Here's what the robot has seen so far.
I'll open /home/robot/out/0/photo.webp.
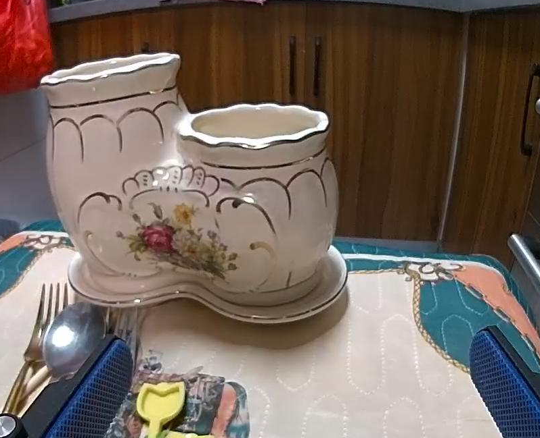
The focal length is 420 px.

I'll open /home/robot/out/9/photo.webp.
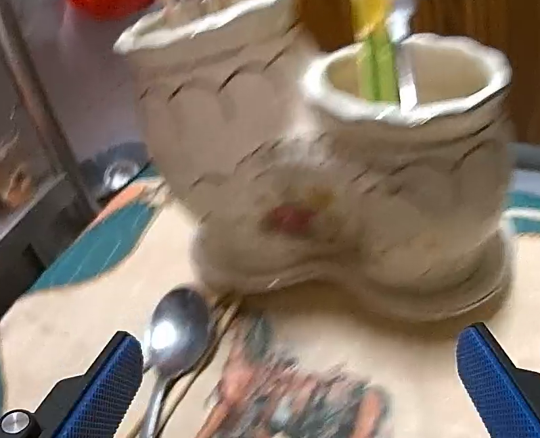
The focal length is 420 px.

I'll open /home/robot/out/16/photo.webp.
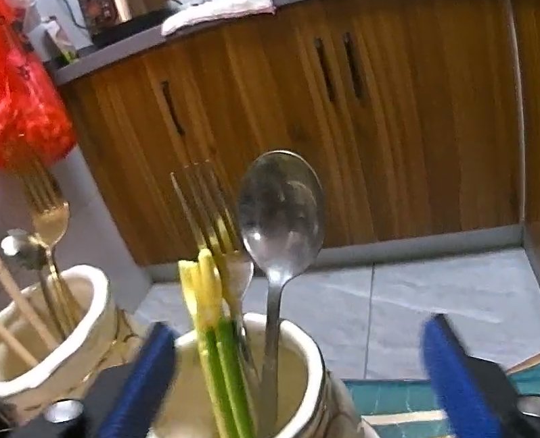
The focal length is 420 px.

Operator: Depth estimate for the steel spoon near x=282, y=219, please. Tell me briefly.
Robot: 16.3 cm.
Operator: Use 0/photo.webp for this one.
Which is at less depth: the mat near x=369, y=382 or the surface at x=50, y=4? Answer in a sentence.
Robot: The mat near x=369, y=382 is nearer.
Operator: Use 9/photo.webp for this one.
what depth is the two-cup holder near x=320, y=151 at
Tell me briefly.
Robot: 15.9 cm or so.
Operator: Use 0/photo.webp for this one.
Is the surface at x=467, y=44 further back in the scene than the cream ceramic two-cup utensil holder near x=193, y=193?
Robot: Yep.
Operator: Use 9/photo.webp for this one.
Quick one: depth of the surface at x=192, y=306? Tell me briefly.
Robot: 21.8 cm from the camera.
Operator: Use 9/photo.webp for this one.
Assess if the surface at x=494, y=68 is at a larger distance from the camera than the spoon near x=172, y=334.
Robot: Nope.
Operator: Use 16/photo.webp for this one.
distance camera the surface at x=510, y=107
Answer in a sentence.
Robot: I'd say 82.8 cm.
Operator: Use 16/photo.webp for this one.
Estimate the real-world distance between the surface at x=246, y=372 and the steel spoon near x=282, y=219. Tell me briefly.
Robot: Somewhere around 7.2 cm.
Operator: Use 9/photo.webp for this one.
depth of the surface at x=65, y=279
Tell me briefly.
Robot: Looks like 28.5 cm.
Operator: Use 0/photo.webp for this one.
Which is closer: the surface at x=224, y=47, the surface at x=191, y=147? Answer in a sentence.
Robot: The surface at x=191, y=147 is closest.
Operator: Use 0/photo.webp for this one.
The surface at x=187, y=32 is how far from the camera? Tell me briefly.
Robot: About 100.7 cm from the camera.
